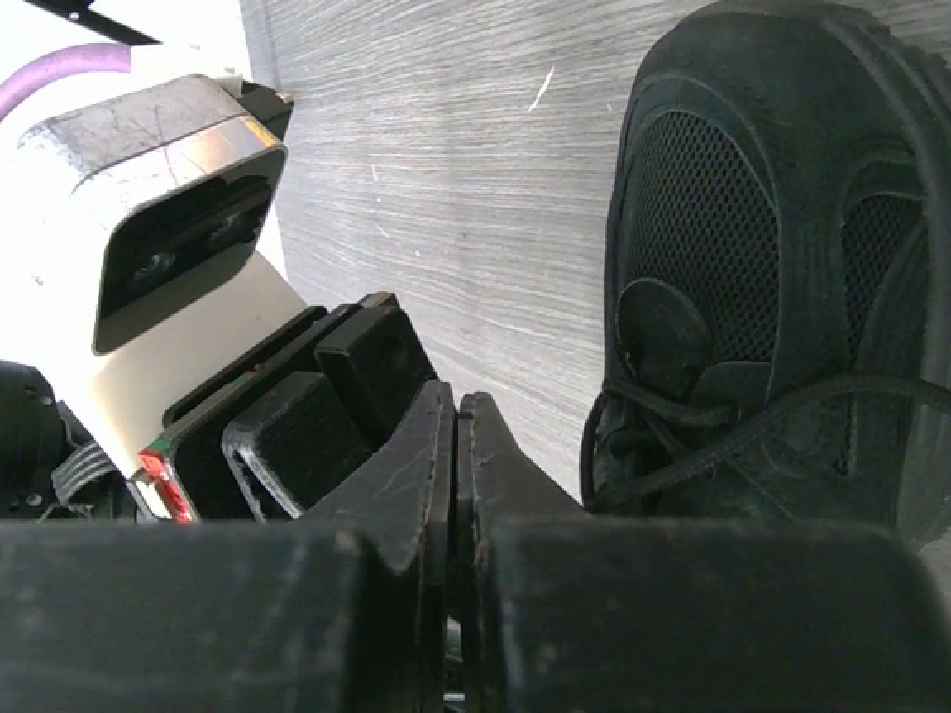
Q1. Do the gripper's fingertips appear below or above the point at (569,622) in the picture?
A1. above

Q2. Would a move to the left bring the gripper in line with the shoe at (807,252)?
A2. no

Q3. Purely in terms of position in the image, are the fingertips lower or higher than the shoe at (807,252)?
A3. lower

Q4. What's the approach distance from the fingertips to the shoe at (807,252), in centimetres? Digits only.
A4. 2.1

